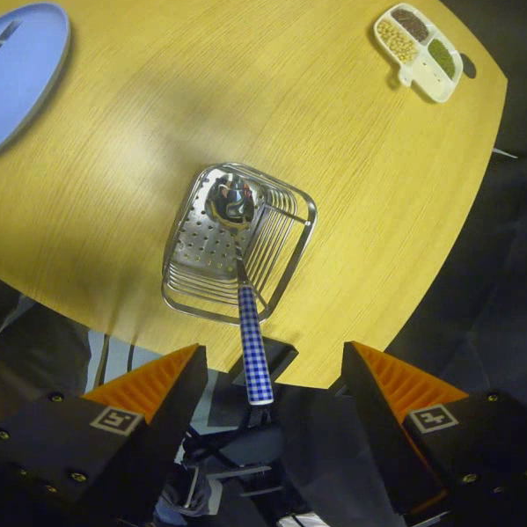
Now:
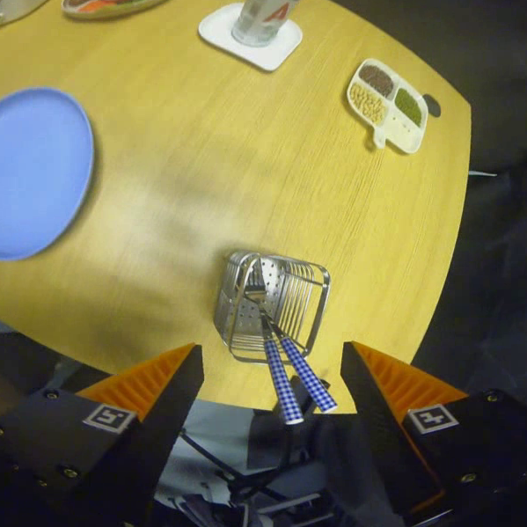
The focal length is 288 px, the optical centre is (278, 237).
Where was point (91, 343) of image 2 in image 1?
[29, 268]
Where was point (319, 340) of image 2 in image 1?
[291, 295]
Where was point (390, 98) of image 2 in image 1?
[423, 43]
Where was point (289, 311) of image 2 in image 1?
[260, 253]
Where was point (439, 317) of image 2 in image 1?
[429, 294]
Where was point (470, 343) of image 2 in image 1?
[457, 330]
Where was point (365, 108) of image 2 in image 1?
[393, 44]
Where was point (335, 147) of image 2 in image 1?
[351, 74]
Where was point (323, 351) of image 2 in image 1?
[296, 311]
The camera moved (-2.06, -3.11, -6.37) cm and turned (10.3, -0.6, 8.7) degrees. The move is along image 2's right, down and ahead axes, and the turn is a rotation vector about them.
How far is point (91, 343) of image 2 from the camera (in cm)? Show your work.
In image 1: (29, 268)
Lens distortion: too large to triangulate
Depth: about 25.7 cm
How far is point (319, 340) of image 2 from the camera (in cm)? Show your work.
In image 1: (291, 295)
Lens distortion: too large to triangulate
Depth: about 35.4 cm
